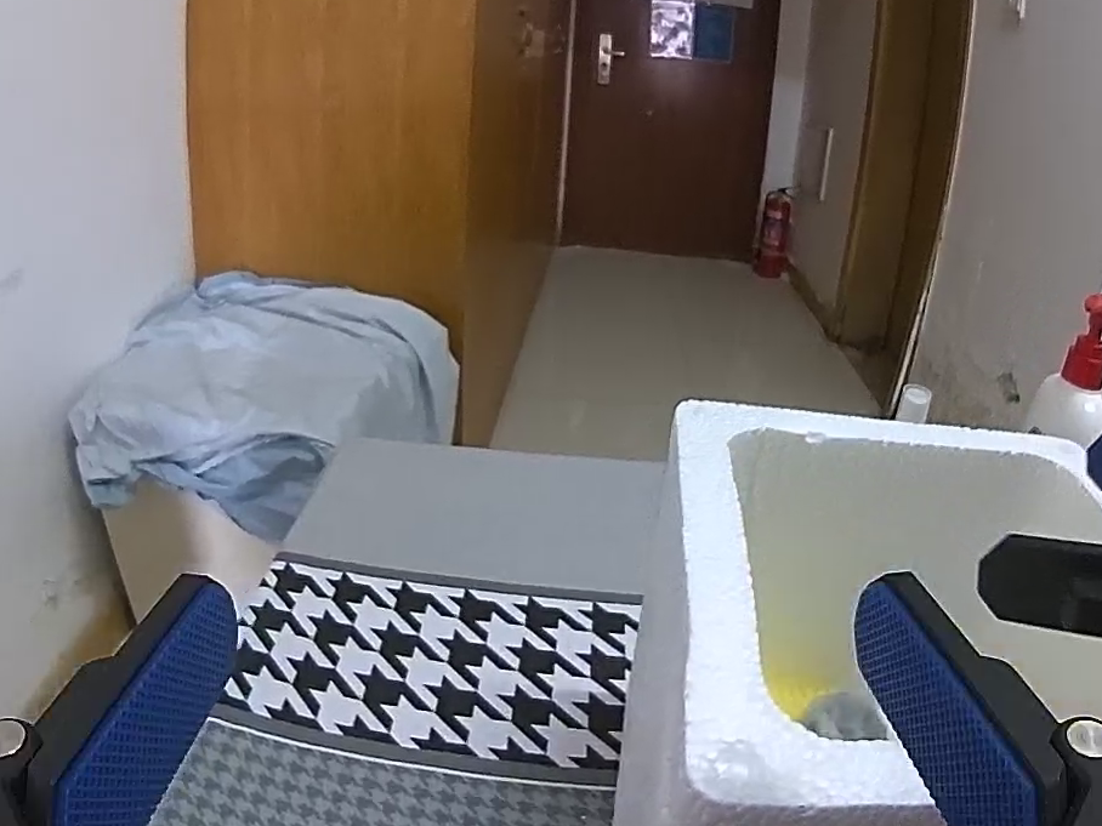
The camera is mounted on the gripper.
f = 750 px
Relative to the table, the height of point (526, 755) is 0.0 cm.
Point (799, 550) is 11.5 cm above the table.
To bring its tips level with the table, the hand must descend 20.1 cm.
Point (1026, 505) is 14.7 cm above the table.
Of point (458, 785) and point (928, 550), point (928, 550) is higher.
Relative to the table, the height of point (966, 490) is 15.0 cm.
